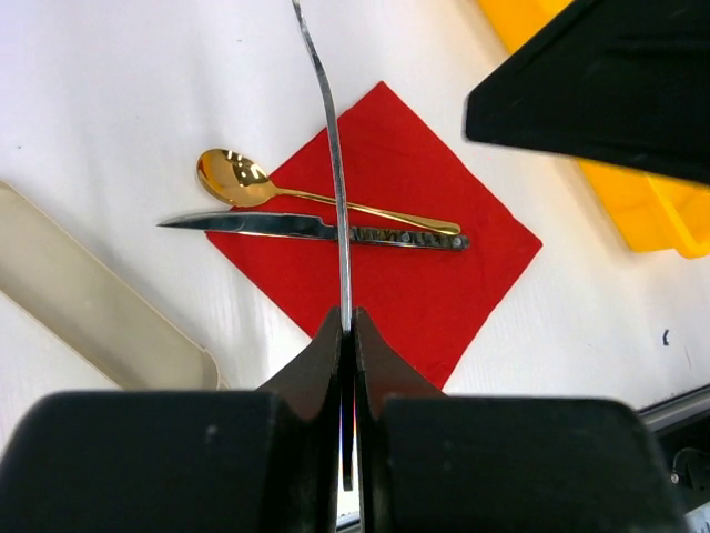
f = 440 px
Which is further into the scene, point (419, 430) or point (267, 250)? Reply in plain English.
Answer:
Point (267, 250) is deeper.
Point (554, 210) or point (33, 143), farther from camera? Reply in plain English.
Answer:
It's point (554, 210).
Point (280, 98) and point (590, 157): which is further from the camera? Reply in plain English.
Answer:
Looks like point (280, 98).
For this image, determine the depth of point (636, 184). Use inches. Reply in plain English.
Answer:
That's 14.9 inches.
